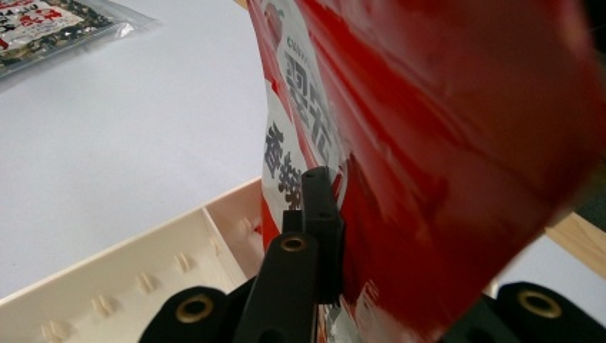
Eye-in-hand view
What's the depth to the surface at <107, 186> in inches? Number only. 10.2
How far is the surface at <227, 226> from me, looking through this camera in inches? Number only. 8.7
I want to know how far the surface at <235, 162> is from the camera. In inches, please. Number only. 11.3
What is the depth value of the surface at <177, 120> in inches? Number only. 12.4
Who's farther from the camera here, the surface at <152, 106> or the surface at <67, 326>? surface at <152, 106>
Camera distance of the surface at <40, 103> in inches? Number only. 12.2
